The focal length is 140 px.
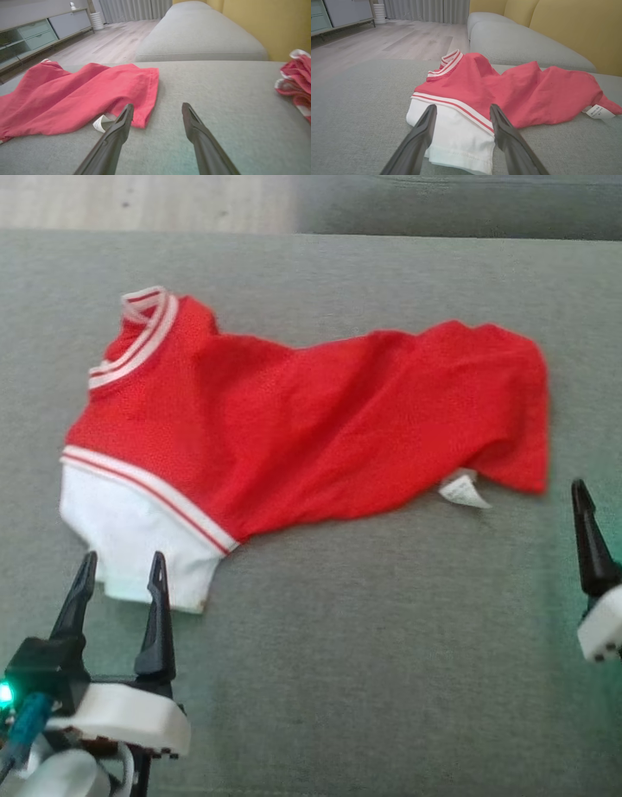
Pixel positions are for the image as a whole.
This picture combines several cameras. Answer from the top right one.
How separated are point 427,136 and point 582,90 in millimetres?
305

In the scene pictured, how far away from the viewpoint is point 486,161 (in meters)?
0.148

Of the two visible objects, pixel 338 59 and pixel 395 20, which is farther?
pixel 395 20

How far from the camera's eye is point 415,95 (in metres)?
0.223

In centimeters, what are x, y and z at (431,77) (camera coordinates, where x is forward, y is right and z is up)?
(27.3, -7.0, 1.9)

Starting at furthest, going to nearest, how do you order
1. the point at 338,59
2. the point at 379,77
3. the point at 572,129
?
the point at 338,59, the point at 379,77, the point at 572,129

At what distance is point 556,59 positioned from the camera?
0.612 metres

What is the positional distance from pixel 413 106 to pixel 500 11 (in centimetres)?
278.2

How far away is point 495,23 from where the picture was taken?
124.2cm

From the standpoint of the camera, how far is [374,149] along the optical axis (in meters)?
0.156

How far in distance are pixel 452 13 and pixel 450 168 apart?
374.2 centimetres

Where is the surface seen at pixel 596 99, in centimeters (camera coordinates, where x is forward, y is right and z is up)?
(24.8, 24.4, -2.2)

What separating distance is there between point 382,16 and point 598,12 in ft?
10.844

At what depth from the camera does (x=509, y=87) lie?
0.234 m

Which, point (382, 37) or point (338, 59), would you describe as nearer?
point (338, 59)

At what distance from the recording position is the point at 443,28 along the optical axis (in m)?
2.819

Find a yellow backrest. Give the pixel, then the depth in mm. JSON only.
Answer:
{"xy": [583, 28], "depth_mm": 785}

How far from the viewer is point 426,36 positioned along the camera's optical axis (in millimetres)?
2195
